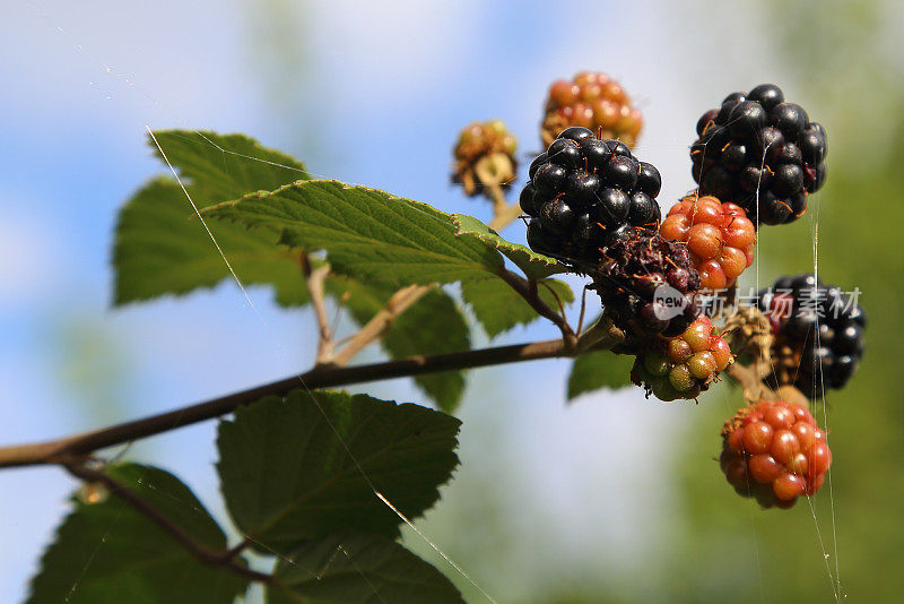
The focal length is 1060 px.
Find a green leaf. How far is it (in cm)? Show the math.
Pixel: (366, 232)
Edges: (206, 209), (502, 264)
Size in the image = sqrt((502 - 206)**2 + (264 - 209)**2) = 301 px
Actual size ~ 4.4 cm
Distance from the camera = focal length * actual size / size in the image = 1060 * 4.4 / 301 = 15.5 cm
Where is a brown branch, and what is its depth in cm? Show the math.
Pixel: (168, 525)
Edges: (64, 464), (270, 581)
Size in the image = sqrt((270 - 64)**2 + (581 - 464)**2) = 237 px
Actual size ~ 3.8 cm
Distance from the camera = focal length * actual size / size in the image = 1060 * 3.8 / 237 = 17.0 cm
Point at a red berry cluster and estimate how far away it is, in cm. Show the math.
Pixel: (774, 453)
Edges: (722, 429), (824, 476)
Size in the image = sqrt((824 - 722)**2 + (476 - 429)**2) = 112 px
Actual size ~ 1.7 cm
Distance from the camera = focal length * actual size / size in the image = 1060 * 1.7 / 112 = 16.1 cm
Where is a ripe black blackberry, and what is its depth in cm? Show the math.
Pixel: (761, 154)
Edges: (704, 113), (810, 192)
Size in the image = sqrt((810 - 704)**2 + (192 - 113)**2) = 132 px
Actual size ~ 2.0 cm
Distance from the camera = focal length * actual size / size in the image = 1060 * 2.0 / 132 = 16.1 cm
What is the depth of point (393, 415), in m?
0.157
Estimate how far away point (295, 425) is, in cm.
16.4
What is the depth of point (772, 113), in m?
0.162
